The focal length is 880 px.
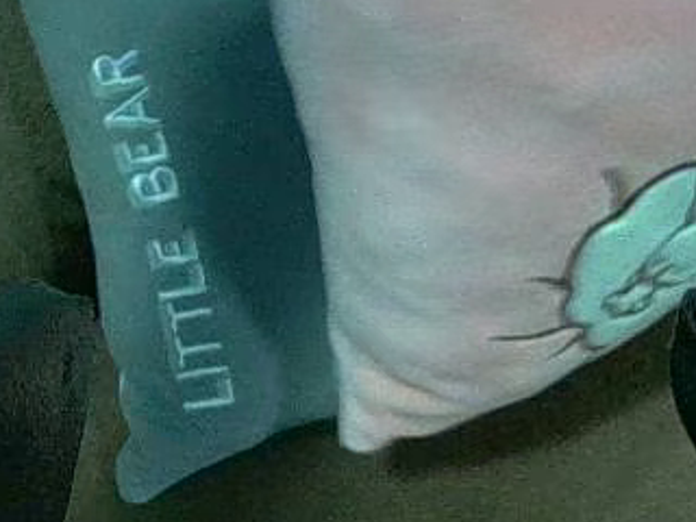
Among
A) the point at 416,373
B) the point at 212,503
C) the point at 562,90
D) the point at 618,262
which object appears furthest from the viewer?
the point at 212,503

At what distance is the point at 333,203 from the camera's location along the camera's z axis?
7.54 inches

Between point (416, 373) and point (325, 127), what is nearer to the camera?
point (325, 127)

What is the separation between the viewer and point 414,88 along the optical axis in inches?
6.27

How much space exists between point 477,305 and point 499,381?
0.03m

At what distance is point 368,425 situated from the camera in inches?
10.08

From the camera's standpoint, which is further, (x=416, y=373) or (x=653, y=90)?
(x=416, y=373)

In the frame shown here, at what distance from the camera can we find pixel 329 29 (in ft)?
0.52

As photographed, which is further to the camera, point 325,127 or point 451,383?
point 451,383

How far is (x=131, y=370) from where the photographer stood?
33.9 cm

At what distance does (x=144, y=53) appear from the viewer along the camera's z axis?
0.30 m

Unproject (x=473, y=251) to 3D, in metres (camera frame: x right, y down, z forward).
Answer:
(0.026, -0.002, 0.187)

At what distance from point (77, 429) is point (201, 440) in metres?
0.25

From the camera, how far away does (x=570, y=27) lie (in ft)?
0.48

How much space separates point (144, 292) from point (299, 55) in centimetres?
17.8

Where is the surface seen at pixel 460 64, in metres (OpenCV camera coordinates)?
(0.019, -0.034, 0.153)

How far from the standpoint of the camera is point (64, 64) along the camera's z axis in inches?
12.12

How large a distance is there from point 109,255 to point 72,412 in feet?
0.79

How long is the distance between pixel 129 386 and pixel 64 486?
0.841 ft

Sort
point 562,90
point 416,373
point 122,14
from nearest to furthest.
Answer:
point 562,90, point 416,373, point 122,14

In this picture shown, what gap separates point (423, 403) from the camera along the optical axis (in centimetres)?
24.0

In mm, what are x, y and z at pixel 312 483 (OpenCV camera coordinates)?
(-15, 94, 371)

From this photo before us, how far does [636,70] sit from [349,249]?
73mm
